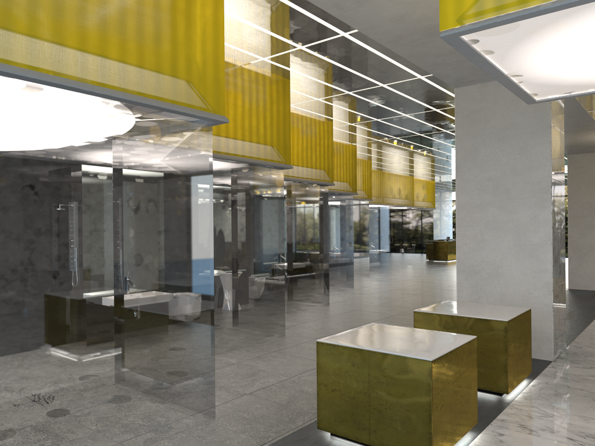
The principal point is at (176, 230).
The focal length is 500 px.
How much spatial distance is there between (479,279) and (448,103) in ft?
19.6

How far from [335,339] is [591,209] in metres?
19.8

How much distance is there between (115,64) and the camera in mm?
5226

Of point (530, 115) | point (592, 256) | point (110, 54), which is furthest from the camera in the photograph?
point (592, 256)

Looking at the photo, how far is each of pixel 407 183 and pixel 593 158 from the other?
1292 centimetres

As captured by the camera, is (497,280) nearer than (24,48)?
No

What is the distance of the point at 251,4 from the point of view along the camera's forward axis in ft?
24.9

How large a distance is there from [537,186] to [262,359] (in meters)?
6.09

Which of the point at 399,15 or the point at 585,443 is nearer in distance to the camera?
the point at 585,443

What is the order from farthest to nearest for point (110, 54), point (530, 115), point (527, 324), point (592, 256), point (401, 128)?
point (592, 256), point (401, 128), point (530, 115), point (527, 324), point (110, 54)

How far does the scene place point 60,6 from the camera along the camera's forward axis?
476cm

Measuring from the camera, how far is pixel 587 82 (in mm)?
5755

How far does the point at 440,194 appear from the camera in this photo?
4382 cm

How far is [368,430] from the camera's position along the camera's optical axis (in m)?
5.42

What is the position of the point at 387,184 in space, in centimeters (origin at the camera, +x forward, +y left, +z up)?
(2998, -1272, 279)

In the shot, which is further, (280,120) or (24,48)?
(280,120)

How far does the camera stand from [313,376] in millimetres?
8308

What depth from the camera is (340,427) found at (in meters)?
5.65

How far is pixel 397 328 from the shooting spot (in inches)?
256

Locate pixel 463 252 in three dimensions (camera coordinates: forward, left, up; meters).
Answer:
(10.18, -5.89, -0.45)

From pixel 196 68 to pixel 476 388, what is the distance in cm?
515

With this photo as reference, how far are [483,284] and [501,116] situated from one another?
332 cm

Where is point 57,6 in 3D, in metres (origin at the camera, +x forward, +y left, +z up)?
(4.75, 1.13, 2.15)
